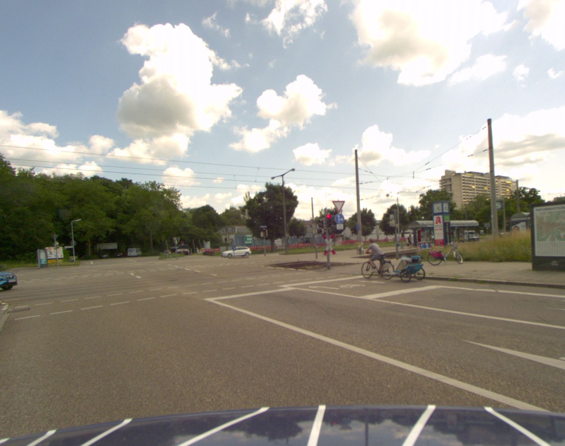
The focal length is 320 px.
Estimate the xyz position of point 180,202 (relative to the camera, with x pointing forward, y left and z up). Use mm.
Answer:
(80788, 23338, 4595)

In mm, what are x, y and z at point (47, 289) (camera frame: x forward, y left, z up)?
(18500, 12120, -3548)

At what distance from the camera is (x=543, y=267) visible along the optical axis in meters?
9.97

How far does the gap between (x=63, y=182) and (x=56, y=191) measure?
13.3 m

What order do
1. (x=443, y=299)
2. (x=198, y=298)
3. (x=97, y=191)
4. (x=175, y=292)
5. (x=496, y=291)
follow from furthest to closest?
(x=97, y=191), (x=175, y=292), (x=198, y=298), (x=496, y=291), (x=443, y=299)

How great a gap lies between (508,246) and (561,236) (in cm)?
666

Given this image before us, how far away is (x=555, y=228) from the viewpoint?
9.70m

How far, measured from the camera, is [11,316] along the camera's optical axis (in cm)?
1102

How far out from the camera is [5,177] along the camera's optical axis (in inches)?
2602

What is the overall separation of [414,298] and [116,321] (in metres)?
7.69

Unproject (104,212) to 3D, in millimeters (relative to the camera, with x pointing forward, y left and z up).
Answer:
(72439, 36135, 1887)

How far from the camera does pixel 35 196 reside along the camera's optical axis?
228 ft

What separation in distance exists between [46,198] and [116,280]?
59077 mm

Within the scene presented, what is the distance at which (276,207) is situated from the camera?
176 feet

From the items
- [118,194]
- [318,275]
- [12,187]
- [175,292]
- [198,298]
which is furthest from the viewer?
[118,194]

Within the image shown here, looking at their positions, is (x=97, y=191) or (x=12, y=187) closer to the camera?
(x=12, y=187)

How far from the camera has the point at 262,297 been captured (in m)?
10.4

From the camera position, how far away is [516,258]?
13206mm

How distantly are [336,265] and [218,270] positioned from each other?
8.45 m

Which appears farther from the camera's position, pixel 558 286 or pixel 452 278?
pixel 452 278

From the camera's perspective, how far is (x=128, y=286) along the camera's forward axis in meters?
17.1

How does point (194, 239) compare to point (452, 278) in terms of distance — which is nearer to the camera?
point (452, 278)

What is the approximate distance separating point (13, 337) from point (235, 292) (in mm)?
6037
